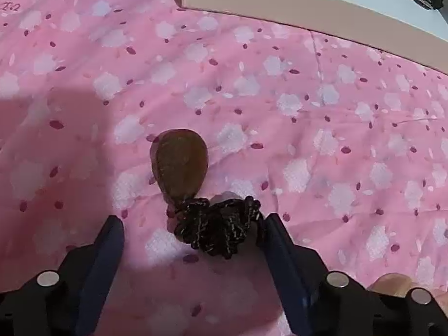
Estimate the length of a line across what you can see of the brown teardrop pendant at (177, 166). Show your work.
Physical span ≈ 2.8 cm
Edge pixels: (154, 177), (208, 153)
Span in the image = √((208 − 154)² + (177 − 153)²) = 59 px
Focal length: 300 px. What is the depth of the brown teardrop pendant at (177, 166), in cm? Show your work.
Distance from the camera = focal length × physical span ÷ span in the image = 300 × 2.8 ÷ 59 = 14.2 cm
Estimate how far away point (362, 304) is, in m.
0.063
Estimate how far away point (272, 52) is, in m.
0.185
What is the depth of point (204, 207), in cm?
12.2
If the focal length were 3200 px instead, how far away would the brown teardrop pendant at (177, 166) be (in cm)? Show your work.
Distance from the camera = focal length × physical span ÷ span in the image = 3200 × 2.8 ÷ 59 = 151.9 cm
